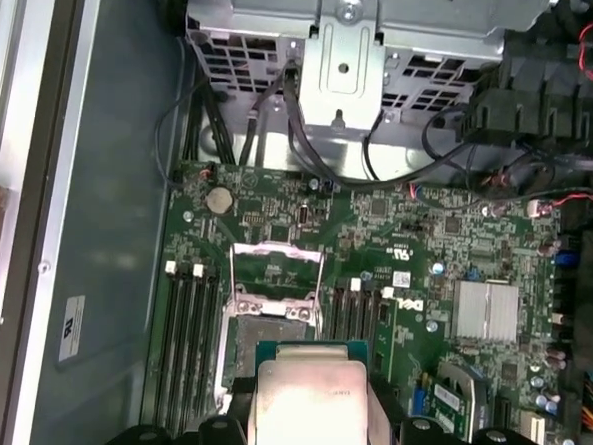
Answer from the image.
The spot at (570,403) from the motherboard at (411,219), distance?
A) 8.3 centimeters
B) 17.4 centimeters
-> B
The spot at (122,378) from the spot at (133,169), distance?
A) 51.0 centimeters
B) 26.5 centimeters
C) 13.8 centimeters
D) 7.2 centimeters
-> C
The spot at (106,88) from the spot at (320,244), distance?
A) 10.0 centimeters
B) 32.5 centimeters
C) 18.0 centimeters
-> C
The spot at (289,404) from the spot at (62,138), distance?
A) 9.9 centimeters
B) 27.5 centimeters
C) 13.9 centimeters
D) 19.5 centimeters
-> C
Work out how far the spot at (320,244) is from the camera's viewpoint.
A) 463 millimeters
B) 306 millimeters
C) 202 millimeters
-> B
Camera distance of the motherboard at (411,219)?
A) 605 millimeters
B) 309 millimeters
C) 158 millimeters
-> B
